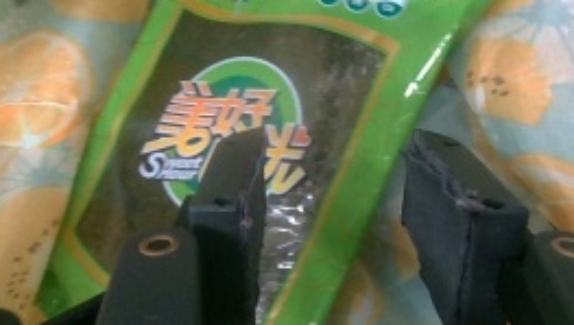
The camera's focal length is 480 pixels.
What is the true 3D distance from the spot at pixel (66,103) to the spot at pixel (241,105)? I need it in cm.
About 6.0 cm apart.
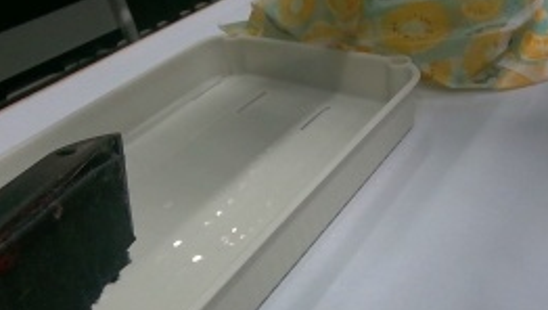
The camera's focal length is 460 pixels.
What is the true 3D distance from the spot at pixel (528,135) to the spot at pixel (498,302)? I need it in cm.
About 12.8 cm apart.
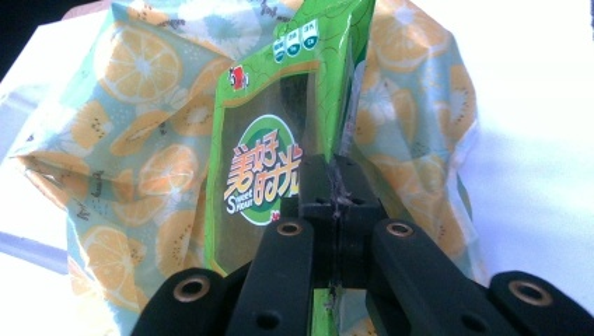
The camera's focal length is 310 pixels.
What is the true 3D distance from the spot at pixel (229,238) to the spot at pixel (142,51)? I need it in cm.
About 12.3 cm apart.
